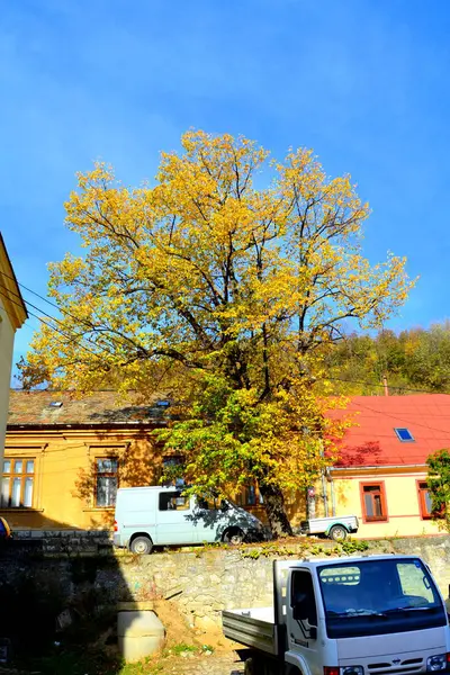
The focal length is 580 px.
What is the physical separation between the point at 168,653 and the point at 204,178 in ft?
43.8

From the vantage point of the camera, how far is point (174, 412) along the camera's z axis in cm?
2048

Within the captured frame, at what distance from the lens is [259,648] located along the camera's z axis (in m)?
8.03

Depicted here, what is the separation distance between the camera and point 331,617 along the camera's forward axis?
649 centimetres

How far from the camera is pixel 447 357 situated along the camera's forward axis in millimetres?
56781

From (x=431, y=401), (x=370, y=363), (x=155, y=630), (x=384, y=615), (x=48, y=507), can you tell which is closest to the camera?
(x=384, y=615)

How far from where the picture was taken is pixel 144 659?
41.4 feet

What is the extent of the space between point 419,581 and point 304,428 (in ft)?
36.4

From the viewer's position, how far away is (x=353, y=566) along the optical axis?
6988 millimetres

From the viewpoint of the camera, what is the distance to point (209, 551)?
1546 centimetres

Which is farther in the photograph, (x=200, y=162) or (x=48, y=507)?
(x=48, y=507)

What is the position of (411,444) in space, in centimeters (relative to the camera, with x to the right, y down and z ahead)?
(806, 465, 2512)

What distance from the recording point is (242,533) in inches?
733

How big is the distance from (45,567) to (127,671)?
3.94 metres

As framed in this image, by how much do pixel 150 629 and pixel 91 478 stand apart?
11.3m

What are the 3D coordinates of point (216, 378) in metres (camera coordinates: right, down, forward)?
(-0.24, 1.19, 16.84)

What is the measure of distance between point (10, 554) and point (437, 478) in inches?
602

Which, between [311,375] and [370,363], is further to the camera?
[370,363]

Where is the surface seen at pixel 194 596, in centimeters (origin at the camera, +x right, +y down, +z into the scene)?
(-80, 667, 1492)

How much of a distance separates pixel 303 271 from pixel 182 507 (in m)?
8.61

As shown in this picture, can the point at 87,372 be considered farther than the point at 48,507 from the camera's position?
No

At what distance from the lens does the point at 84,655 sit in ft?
41.9

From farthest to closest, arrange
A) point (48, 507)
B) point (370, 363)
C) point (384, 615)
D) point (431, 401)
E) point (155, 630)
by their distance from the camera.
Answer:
1. point (370, 363)
2. point (431, 401)
3. point (48, 507)
4. point (155, 630)
5. point (384, 615)
